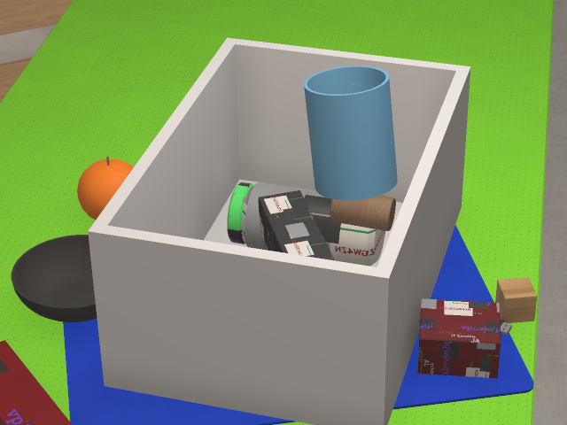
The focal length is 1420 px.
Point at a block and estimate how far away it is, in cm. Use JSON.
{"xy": [516, 299], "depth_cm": 135.1}
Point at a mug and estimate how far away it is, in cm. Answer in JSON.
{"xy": [351, 132], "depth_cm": 133.0}
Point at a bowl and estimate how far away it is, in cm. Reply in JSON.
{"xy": [58, 279], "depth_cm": 142.4}
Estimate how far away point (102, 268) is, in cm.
122.1
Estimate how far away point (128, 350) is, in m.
1.263
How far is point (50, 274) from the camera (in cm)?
142.3
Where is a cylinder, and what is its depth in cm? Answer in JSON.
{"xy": [365, 212], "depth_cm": 137.2}
